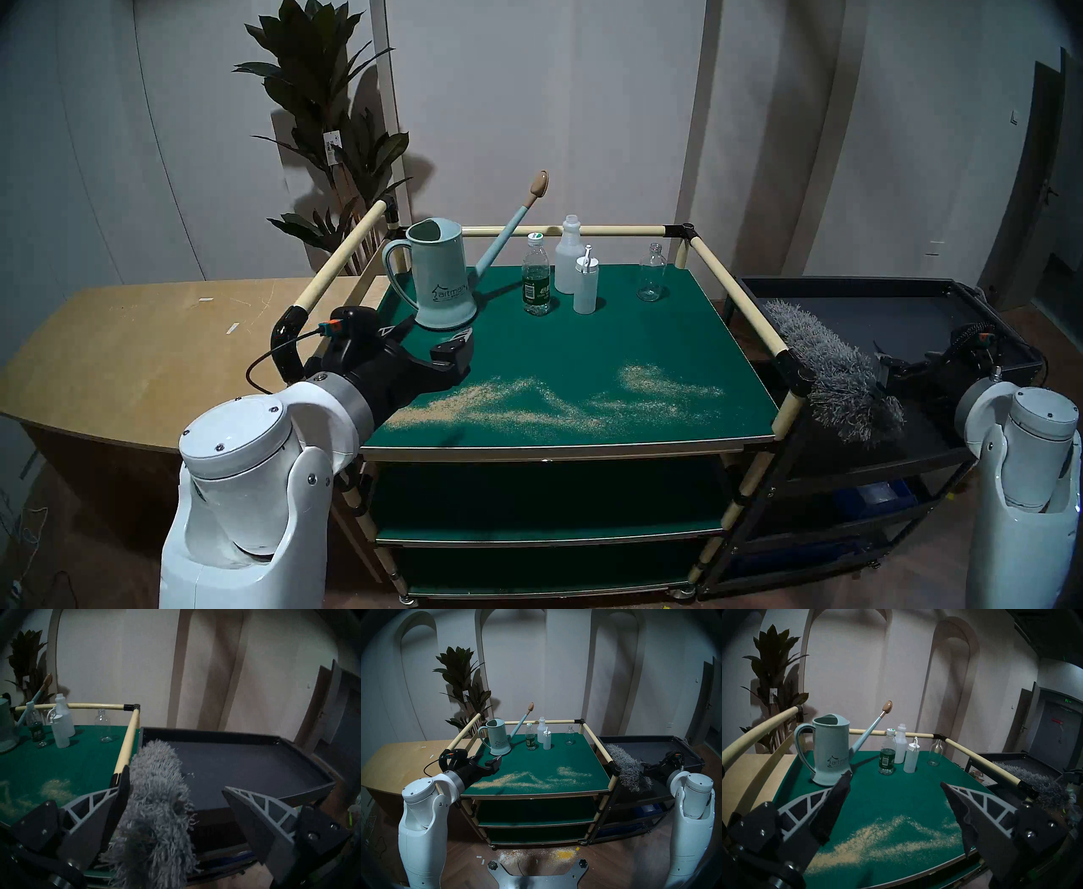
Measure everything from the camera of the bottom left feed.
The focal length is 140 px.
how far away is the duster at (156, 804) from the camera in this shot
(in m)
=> About 0.169 meters from the camera.
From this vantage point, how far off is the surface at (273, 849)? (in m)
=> About 0.055 meters.
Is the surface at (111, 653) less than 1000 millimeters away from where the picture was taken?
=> no
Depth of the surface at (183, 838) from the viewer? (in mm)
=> Somewhere near 144 millimeters.
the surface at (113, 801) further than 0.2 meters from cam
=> no
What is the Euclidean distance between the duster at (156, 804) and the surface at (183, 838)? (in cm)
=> I get 5.1 centimeters.
